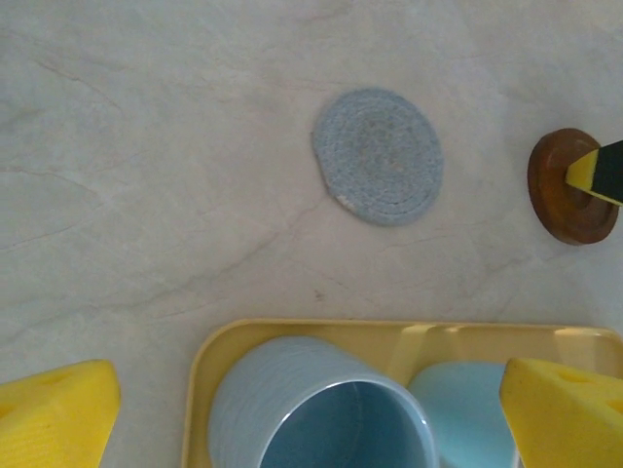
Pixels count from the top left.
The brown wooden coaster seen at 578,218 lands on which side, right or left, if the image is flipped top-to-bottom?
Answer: right
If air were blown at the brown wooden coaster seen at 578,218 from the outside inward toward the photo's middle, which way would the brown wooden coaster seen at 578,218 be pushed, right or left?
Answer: left
